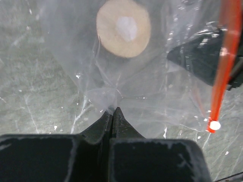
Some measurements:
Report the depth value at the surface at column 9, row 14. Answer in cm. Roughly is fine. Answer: 18 cm.
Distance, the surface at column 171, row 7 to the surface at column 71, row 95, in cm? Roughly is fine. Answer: 21 cm.
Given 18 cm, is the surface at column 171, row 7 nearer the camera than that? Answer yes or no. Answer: No.
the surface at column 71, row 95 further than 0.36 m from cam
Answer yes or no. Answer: No.
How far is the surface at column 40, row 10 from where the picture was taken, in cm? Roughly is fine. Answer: 19 cm.
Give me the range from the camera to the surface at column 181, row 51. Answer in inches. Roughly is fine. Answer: 9 in.
